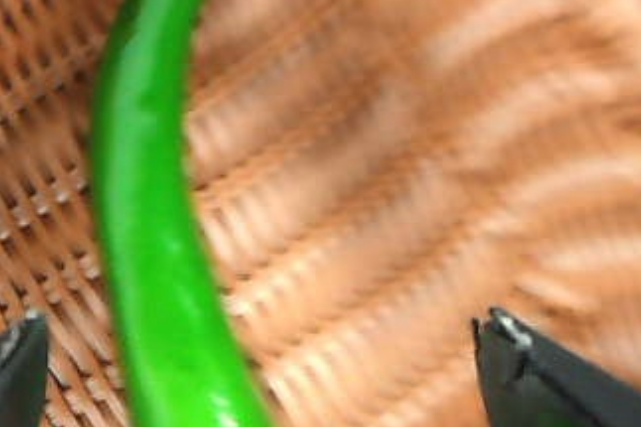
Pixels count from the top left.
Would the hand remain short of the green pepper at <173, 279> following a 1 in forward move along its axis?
Yep
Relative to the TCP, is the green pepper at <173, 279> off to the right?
Nope
